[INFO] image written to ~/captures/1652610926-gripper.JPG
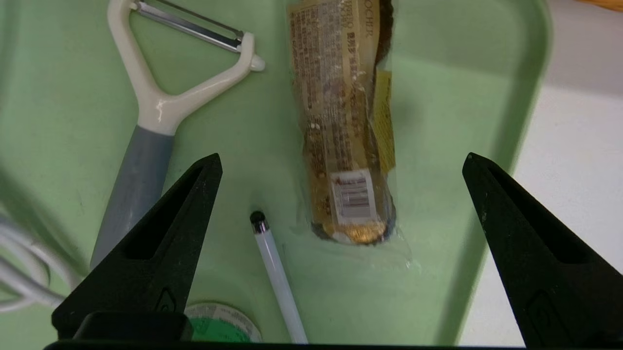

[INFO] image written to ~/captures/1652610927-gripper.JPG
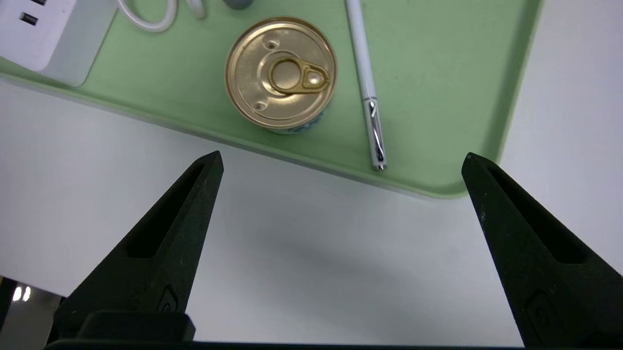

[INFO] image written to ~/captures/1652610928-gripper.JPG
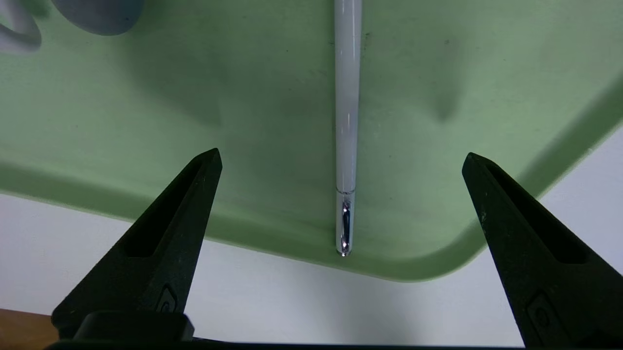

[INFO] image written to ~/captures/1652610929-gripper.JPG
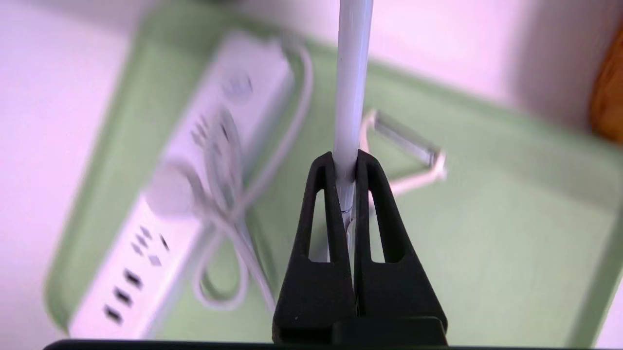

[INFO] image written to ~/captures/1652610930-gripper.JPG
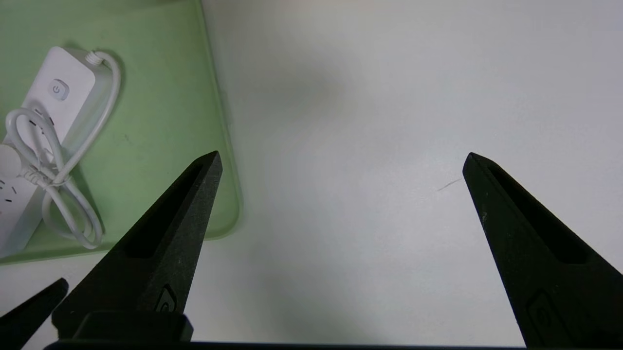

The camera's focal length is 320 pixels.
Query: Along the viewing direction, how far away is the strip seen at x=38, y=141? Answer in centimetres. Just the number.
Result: 31
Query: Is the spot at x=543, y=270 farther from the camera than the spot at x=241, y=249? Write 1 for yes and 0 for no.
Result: 0
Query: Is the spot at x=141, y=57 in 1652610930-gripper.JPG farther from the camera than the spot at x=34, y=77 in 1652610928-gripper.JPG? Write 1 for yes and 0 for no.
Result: 1
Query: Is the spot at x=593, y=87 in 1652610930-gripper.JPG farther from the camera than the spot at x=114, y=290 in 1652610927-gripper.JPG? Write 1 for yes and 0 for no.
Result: 1
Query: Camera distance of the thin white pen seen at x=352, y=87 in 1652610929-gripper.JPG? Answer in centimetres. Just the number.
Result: 9
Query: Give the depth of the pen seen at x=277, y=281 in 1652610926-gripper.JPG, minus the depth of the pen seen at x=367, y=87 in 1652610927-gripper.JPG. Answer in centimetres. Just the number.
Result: -3
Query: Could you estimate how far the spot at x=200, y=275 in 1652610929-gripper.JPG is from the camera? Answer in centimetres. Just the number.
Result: 24
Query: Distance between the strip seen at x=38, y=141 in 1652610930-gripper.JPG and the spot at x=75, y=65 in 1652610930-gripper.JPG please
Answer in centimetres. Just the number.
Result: 9
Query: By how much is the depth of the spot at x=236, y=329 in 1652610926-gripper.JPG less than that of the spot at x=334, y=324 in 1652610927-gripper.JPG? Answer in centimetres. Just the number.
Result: 3
